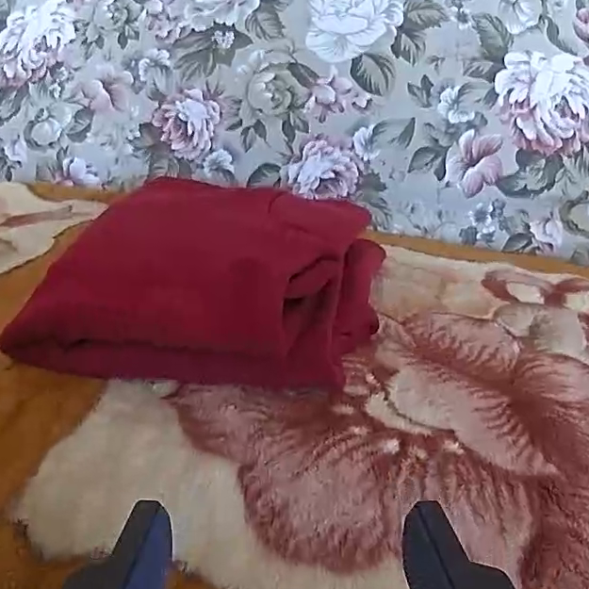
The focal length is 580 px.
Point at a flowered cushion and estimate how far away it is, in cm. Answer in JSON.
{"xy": [558, 51], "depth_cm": 49.6}
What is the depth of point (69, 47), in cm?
58.8
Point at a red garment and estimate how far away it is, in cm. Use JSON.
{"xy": [213, 285], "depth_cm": 30.9}
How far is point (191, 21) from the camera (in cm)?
56.2
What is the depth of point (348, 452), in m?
0.278
